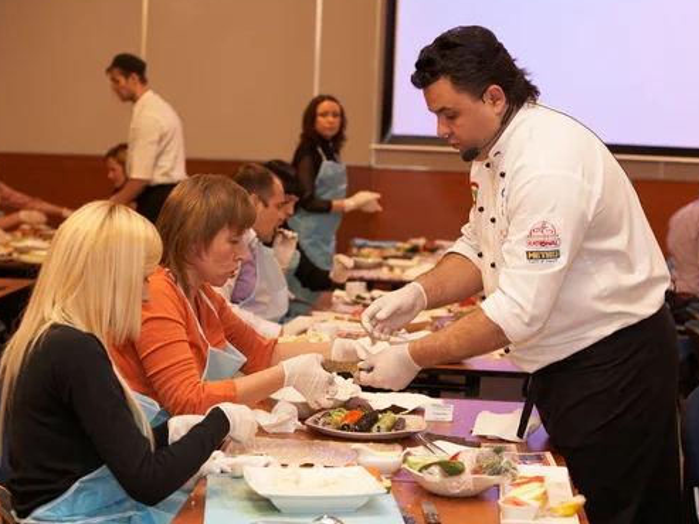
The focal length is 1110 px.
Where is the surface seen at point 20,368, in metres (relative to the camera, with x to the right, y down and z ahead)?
(-0.60, 0.19, 2.01)

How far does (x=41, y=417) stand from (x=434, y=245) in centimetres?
540

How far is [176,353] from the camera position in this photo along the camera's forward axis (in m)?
2.43

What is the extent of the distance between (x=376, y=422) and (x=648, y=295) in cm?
68

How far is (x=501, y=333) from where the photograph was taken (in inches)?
95.8

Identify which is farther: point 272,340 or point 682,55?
point 682,55

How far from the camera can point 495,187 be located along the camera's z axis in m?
2.66

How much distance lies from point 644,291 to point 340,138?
4217 millimetres

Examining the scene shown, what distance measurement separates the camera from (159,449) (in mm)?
2038

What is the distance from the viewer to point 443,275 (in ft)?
9.84

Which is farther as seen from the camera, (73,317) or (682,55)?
(682,55)

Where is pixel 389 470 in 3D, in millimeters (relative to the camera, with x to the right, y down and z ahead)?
(76, 402, 2139)

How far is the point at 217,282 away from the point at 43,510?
0.81 m

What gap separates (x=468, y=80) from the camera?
8.30ft

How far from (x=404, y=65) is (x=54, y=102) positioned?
269 cm

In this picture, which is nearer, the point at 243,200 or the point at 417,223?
the point at 243,200

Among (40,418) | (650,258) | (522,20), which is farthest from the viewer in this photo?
(522,20)

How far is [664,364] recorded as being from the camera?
256 cm

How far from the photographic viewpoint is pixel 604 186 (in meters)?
2.45

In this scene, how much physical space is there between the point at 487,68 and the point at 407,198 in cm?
574

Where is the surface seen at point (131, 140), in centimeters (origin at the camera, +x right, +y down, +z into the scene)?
(-136, -75, 690)

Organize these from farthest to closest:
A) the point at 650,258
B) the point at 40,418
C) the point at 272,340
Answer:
the point at 272,340 > the point at 650,258 > the point at 40,418

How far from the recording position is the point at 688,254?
21.7 feet
